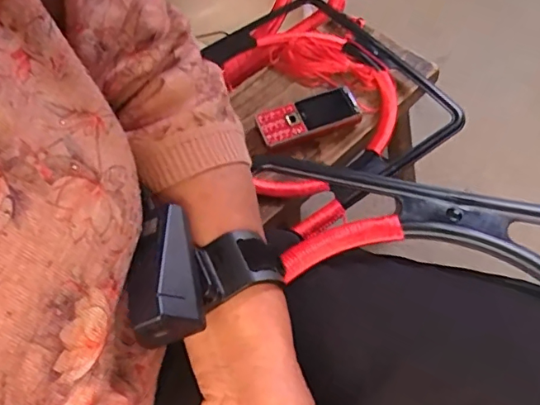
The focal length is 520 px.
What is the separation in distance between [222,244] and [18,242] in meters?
0.121

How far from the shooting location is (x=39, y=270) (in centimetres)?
19.9

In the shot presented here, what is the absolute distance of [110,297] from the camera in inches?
9.09

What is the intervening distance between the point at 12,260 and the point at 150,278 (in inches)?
2.66

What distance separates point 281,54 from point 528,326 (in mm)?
534

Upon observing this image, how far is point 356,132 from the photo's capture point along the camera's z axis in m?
0.684

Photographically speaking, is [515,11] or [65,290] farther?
[515,11]

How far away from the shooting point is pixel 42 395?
0.204 meters

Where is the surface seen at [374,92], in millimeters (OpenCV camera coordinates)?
(142, -149, 708)

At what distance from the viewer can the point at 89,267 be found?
21.9 cm

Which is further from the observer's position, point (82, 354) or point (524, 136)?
point (524, 136)

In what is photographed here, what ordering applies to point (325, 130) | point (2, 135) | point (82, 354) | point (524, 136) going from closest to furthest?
point (2, 135), point (82, 354), point (325, 130), point (524, 136)

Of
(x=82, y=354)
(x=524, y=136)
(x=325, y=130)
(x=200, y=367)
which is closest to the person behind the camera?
(x=82, y=354)

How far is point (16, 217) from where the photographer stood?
0.641 ft

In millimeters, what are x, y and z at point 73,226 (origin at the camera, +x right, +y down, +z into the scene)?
(-80, 10, 213)

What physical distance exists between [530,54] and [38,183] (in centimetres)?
144.7

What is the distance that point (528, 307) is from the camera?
0.338 m

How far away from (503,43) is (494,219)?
1239mm

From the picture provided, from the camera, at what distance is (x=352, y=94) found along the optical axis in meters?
0.690

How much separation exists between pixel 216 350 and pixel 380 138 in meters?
0.457

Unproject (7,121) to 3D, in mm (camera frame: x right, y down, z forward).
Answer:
(-100, -31, 199)

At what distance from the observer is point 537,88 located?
4.442 ft

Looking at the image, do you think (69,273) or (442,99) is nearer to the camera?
(69,273)
